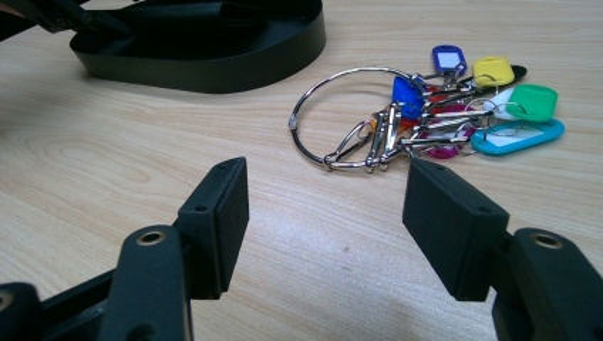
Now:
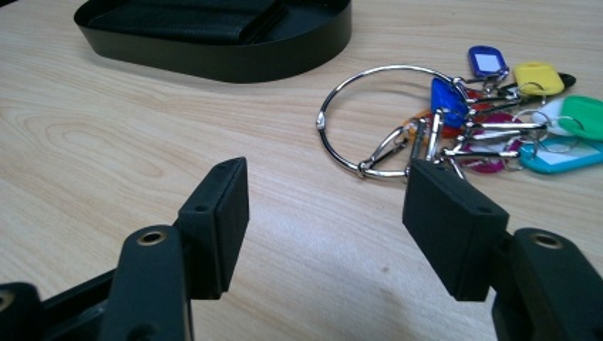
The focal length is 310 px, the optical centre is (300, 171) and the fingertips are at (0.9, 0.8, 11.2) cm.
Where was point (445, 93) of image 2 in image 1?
[406, 89]
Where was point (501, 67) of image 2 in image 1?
[459, 63]
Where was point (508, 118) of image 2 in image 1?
[461, 108]
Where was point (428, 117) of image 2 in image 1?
[387, 111]
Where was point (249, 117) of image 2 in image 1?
[229, 123]
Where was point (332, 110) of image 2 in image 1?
[305, 112]
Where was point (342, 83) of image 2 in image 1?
[312, 87]
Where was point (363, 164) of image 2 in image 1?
[328, 157]
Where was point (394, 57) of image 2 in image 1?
[364, 61]
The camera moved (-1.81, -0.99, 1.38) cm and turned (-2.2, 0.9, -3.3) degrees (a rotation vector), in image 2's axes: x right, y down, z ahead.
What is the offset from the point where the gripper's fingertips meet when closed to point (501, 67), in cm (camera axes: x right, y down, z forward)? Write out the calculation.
Match in image 1: (459, 63)
Lens distortion: small
Corrected for the turn = (459, 63) rotated by (2.2, -0.9, 3.3) degrees = (461, 60)
Parallax in x = 461 - 501 = -40 px
Pixels from centre = 461 - 300 = 161 px
Depth = (focal length × move right - pixels from centre × move ahead) / parallax = (310 × (-1.81) - 161 × 1.38) / (-40) = (-561.1 - 222.18) / (-40) = -783.28 / (-40) = 19.6 cm
Right of the camera ≈ 12.9 cm
Down from the camera ≈ -6.7 cm
Offset = (right, down, depth) - fingertips = (12.9, -6.7, 19.6) - (0.9, 0.8, 11.2) = (12.0, -7.5, 8.4) cm
Between the fingers? no
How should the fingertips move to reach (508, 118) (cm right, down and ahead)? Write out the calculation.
Match in image 1: (461, 108)
Lens distortion: small
Corrected for the turn = (461, 108) rotated by (2.2, -0.9, 3.3) degrees = (460, 105)
Parallax in x = 460 - 508 = -48 px
Pixels from centre = 460 - 300 = 160 px
Depth = (focal length × move right - pixels from centre × move ahead) / parallax = (310 × (-1.81) - 160 × 1.38) / (-48) = (-561.1 - 220.8) / (-48) = -781.9 / (-48) = 16.3 cm
Right of the camera ≈ 11.1 cm
Down from the camera ≈ -2.8 cm
Offset = (right, down, depth) - fingertips = (11.1, -2.8, 16.3) - (0.9, 0.8, 11.2) = (10.2, -3.6, 5.1) cm
Between the fingers? no
